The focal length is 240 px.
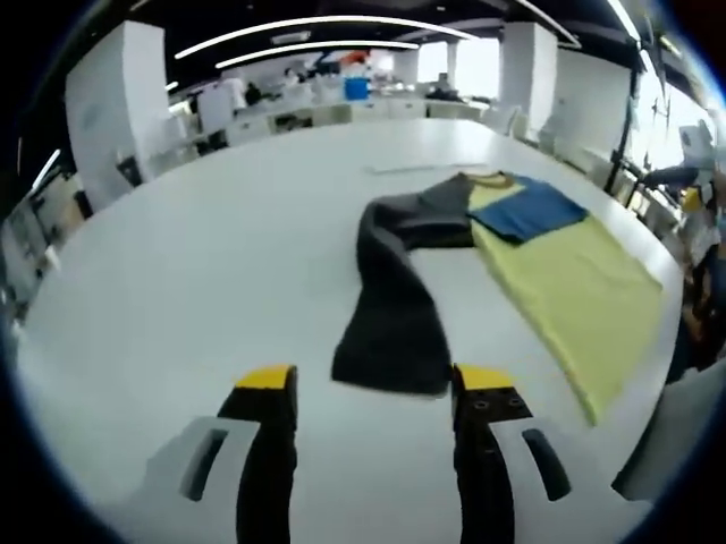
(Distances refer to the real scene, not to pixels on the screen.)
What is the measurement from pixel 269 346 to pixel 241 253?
14.6 cm

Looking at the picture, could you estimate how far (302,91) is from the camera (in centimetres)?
165.4

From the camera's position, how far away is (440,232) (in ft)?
0.902

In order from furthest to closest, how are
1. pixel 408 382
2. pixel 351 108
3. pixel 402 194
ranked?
pixel 351 108 → pixel 402 194 → pixel 408 382

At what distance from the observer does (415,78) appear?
436.2 cm

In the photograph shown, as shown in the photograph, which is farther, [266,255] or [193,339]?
[266,255]

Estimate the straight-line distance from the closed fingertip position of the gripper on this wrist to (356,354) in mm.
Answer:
51

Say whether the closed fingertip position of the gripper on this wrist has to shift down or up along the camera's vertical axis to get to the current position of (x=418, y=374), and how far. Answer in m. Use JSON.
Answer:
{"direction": "down", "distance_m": 0.028}

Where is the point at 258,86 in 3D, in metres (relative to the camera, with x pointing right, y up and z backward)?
(-2.915, 4.624, -4.373)

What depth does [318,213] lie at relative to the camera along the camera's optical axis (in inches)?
12.98

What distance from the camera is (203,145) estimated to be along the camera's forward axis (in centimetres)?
250.5

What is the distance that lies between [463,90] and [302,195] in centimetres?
583.2

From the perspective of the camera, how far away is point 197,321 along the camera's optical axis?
0.198m

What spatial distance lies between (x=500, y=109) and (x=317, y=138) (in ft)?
7.613

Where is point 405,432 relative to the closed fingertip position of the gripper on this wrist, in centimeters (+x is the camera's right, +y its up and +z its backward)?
(2.5, -6.0, -0.8)

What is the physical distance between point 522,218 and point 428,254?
18.4 centimetres

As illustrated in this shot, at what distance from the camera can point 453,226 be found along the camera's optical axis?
0.280 meters

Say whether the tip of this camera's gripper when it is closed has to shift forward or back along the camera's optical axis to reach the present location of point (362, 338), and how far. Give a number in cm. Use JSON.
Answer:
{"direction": "forward", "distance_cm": 5.7}

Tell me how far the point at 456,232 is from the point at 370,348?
17.9cm

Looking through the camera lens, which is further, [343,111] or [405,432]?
[343,111]

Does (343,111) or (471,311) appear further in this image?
(343,111)

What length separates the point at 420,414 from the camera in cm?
14.2

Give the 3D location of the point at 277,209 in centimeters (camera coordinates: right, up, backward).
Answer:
(-14.6, 9.0, -34.7)

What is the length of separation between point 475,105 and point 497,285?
291.2 cm

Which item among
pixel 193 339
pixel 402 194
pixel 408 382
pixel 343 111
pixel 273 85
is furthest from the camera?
pixel 273 85

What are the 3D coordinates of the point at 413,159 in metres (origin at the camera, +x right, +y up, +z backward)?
(0.092, 0.238, -0.490)

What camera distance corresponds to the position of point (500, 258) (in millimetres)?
248
